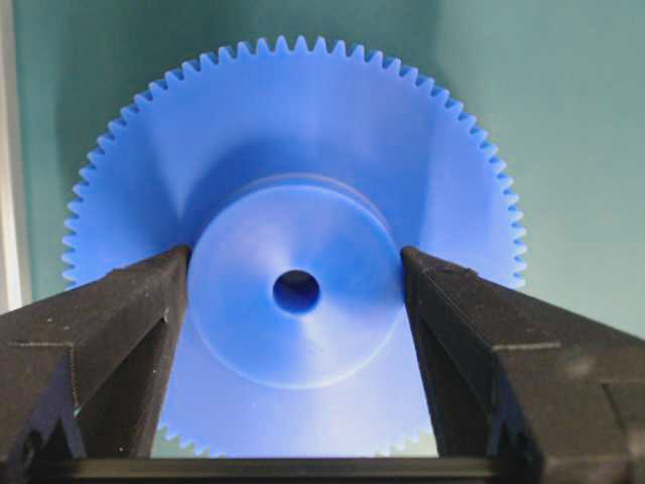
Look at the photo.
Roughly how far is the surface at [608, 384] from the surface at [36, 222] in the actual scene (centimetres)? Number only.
16.4

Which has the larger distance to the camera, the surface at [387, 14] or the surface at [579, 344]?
surface at [387, 14]

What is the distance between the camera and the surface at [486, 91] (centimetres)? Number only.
19.4

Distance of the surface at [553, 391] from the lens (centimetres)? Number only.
9.0

